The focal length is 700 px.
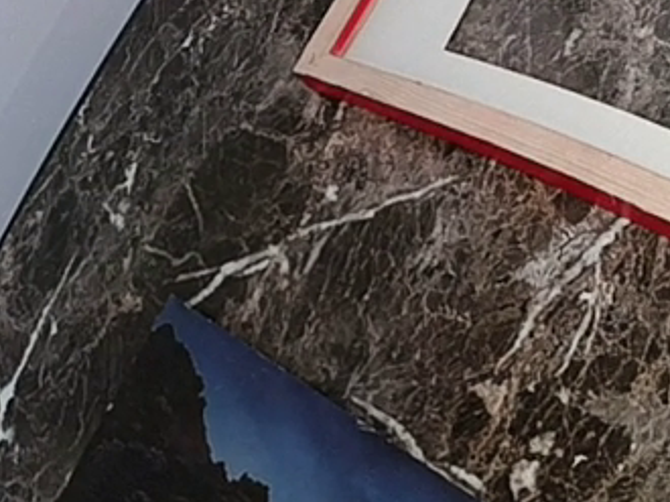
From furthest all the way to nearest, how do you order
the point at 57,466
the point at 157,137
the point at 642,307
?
the point at 157,137 > the point at 57,466 > the point at 642,307

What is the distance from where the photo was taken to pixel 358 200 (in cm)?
33.0

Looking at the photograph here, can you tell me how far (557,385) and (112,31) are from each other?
1.331 ft

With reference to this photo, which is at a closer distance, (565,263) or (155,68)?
(565,263)

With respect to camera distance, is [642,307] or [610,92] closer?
[642,307]

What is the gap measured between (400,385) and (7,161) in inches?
13.45

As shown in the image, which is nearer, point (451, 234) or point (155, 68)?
point (451, 234)

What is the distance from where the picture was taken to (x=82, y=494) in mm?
339

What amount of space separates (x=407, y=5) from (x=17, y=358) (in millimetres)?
315

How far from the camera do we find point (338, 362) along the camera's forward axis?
0.306 m

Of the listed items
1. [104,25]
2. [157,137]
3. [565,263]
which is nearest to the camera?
[565,263]

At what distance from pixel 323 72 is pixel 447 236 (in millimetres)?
106

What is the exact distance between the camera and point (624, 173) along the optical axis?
25.7cm

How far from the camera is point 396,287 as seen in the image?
1.002 feet

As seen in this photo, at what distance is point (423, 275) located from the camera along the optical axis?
30.2 cm

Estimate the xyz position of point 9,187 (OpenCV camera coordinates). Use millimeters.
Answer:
(-239, -49, 475)

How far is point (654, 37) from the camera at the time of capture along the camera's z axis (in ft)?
0.936

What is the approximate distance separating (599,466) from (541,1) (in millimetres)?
212

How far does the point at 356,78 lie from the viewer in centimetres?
33.3

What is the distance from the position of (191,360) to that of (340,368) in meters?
0.078

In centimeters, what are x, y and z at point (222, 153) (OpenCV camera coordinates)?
(-6.2, -5.4, 38.0)

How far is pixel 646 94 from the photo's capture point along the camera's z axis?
0.280 m

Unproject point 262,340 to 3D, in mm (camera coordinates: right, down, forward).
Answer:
(-34, 42, 328)
